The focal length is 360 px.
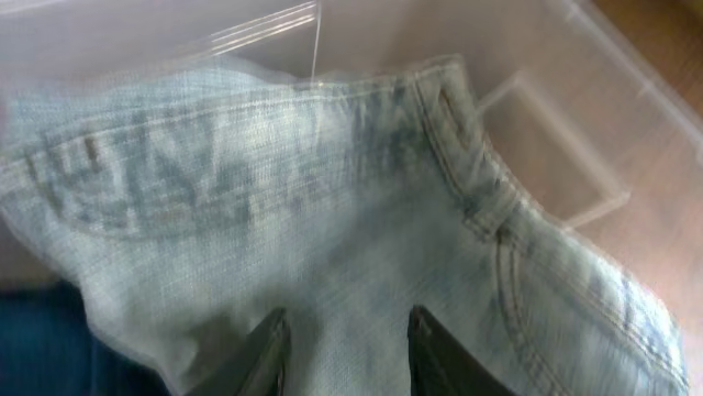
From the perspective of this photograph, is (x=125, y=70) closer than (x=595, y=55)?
Yes

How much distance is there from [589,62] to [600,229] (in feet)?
0.690

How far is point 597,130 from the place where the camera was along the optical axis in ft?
1.188

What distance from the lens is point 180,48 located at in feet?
0.865

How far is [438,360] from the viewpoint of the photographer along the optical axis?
0.066 metres

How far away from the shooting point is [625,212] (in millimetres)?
329

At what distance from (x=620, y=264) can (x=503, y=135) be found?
0.148 meters

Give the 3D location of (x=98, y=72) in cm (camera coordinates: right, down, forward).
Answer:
(-17.3, -8.6, 24.0)

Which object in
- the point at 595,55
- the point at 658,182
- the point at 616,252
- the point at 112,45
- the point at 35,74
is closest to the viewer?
the point at 35,74

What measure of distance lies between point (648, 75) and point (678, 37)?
0.402 feet

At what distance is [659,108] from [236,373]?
0.527m

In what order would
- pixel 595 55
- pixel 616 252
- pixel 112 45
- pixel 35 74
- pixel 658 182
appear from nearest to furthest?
pixel 35 74
pixel 112 45
pixel 616 252
pixel 658 182
pixel 595 55

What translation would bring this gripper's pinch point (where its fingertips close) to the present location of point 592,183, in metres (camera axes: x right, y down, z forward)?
(0.226, -0.048, 0.237)

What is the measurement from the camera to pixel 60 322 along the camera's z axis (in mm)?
131

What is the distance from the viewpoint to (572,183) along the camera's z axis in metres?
0.324

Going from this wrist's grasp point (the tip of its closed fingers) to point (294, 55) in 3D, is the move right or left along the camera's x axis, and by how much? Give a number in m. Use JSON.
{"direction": "left", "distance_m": 0.046}

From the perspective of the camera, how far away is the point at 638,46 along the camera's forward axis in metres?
0.445

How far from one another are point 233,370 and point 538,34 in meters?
0.457

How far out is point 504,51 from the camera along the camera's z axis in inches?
14.50

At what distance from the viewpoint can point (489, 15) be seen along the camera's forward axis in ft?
1.259

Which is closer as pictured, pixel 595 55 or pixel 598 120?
pixel 598 120

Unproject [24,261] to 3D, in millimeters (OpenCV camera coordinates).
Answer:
(-164, 31, 177)

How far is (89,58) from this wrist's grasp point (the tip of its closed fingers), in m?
0.265

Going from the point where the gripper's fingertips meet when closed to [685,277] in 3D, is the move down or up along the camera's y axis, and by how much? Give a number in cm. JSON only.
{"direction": "down", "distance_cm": 3.8}

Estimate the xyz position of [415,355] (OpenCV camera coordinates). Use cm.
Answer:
(1.5, 3.7, 8.4)

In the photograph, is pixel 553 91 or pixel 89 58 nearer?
pixel 89 58

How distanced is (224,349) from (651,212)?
39.6 cm
